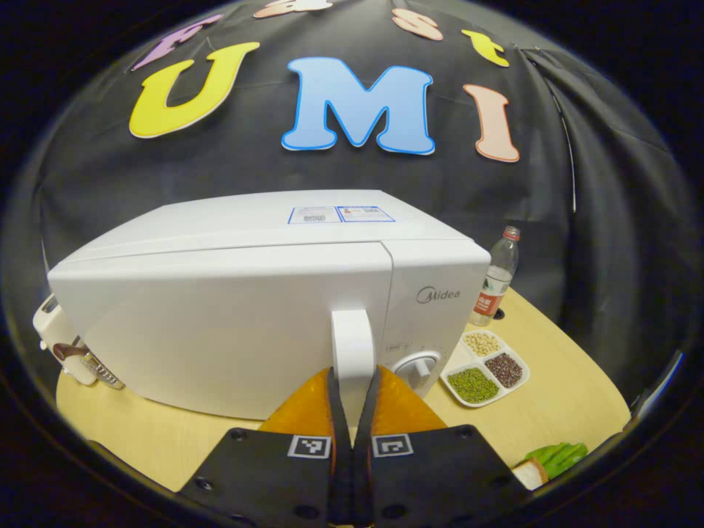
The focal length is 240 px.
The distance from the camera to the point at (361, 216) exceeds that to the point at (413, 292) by 6 centimetres.
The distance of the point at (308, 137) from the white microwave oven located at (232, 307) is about 47 centimetres.
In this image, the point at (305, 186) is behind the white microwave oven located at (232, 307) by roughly 36 centimetres.
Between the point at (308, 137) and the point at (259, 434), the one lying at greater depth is the point at (308, 137).
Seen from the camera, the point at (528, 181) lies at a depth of 53 centimetres.
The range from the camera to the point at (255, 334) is 14 centimetres.
